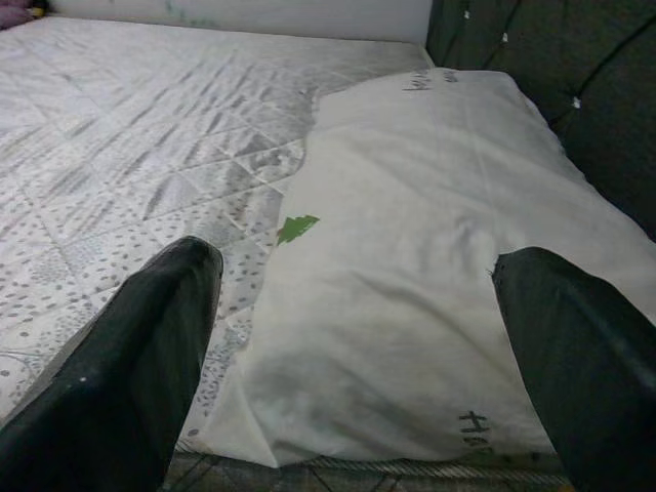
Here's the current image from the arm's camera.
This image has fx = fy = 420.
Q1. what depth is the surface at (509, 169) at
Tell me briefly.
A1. Somewhere near 0.350 m.

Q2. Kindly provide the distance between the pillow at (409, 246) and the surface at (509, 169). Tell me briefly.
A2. Around 0.124 m, point to point.

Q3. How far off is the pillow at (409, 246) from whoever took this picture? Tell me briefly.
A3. 0.301 m or so.

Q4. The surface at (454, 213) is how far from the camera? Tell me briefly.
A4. Estimated at 0.314 m.

